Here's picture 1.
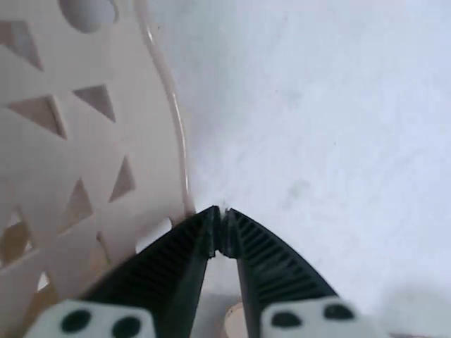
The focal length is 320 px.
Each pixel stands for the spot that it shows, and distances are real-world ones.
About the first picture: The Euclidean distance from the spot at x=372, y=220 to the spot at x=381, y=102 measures 6 cm.
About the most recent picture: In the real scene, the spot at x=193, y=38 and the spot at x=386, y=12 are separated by 8 cm, point to point.
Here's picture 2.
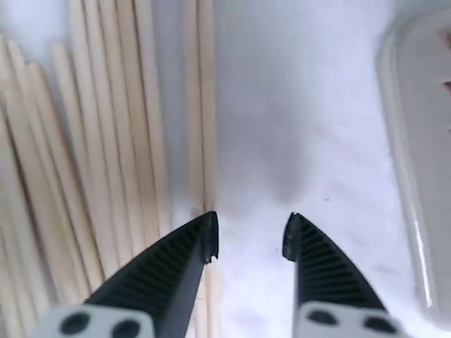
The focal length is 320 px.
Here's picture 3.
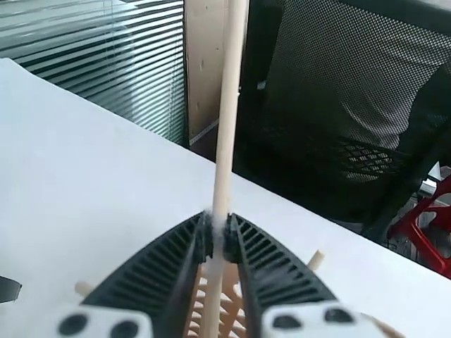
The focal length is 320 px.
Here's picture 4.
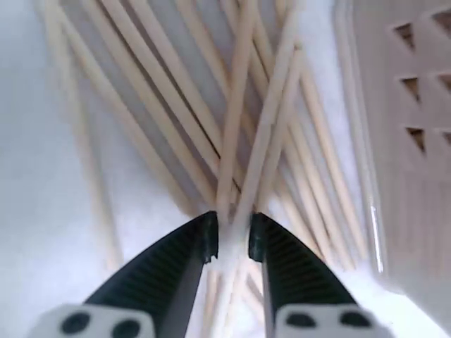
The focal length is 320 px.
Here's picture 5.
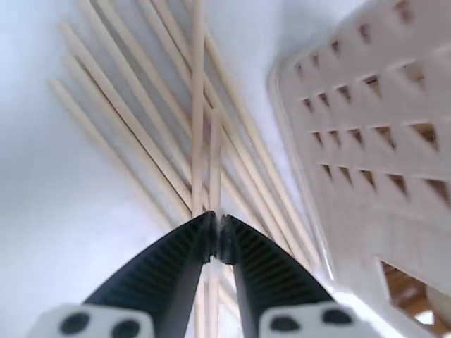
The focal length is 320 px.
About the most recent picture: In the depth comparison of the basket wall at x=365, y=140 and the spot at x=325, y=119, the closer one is the basket wall at x=365, y=140.
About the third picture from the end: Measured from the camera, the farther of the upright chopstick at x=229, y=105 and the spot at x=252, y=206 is the spot at x=252, y=206.
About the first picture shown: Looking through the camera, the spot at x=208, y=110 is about 15 cm away.
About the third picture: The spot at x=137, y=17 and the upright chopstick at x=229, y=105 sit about 99 cm from each other.
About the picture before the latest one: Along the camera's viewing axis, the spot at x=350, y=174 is 14 cm out.
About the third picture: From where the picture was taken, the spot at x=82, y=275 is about 31 cm away.
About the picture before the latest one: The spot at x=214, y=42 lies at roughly 12 cm from the camera.
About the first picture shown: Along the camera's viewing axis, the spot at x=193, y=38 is 14 cm out.
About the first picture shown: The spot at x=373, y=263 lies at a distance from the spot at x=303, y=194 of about 6 cm.
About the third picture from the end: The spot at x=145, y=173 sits 44 cm from the camera.
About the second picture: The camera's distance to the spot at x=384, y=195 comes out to 15 cm.
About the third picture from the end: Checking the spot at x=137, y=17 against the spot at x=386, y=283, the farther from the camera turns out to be the spot at x=137, y=17.
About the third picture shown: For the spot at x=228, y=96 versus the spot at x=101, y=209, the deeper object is the spot at x=101, y=209.
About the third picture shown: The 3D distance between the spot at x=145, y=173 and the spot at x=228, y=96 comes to 34 cm.
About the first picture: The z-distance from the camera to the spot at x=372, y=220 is 17 cm.
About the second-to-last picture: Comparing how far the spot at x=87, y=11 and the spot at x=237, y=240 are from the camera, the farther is the spot at x=237, y=240.
